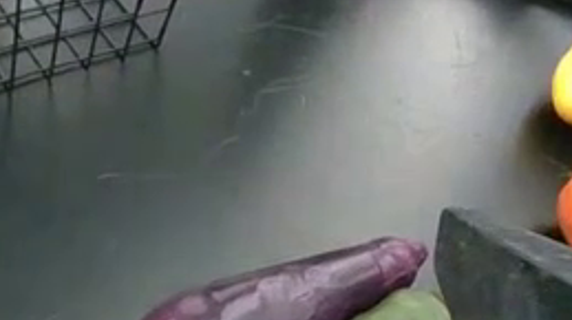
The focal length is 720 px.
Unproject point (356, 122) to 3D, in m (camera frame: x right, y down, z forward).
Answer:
(0.040, -0.024, 0.455)

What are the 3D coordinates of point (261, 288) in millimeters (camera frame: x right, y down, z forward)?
(-12, 54, 310)

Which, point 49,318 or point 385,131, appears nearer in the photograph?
point 49,318

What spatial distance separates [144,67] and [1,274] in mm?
169

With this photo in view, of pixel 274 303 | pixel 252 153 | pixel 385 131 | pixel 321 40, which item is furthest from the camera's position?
pixel 321 40

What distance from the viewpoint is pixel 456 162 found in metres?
0.453

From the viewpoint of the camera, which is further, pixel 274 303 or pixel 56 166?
pixel 56 166

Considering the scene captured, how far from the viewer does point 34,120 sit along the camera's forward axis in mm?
388

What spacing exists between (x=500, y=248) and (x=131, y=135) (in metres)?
0.324

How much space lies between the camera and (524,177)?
45.9cm

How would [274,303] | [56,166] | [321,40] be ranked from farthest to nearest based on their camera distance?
[321,40]
[56,166]
[274,303]

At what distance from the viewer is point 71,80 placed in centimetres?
41.5

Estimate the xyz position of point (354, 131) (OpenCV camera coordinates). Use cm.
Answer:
(3.9, -1.8, 45.0)

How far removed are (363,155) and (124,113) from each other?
5.58 inches

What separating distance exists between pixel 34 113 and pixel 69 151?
0.112 ft

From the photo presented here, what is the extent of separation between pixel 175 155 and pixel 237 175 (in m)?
0.036

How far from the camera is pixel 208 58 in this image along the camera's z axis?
46.1 cm

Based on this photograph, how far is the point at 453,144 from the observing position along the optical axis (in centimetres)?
46.3

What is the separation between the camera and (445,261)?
113 mm

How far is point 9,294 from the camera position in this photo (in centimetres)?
31.6

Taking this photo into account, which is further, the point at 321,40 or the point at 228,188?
the point at 321,40

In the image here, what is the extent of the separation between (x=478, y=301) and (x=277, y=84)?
365 millimetres

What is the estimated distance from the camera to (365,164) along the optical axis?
434 mm
